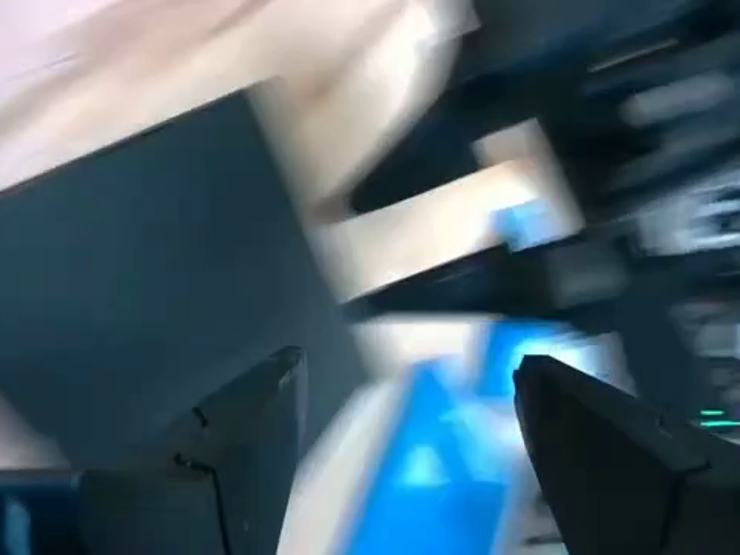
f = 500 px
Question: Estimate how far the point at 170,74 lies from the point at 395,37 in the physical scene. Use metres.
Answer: 0.160 metres

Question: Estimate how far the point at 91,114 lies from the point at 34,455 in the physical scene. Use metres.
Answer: 0.102 metres

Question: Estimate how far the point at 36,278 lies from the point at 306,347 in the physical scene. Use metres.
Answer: 0.115 metres

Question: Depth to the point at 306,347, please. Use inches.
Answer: 9.0 inches

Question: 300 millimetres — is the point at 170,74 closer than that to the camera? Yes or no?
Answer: yes

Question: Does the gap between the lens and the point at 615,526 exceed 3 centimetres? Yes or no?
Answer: yes

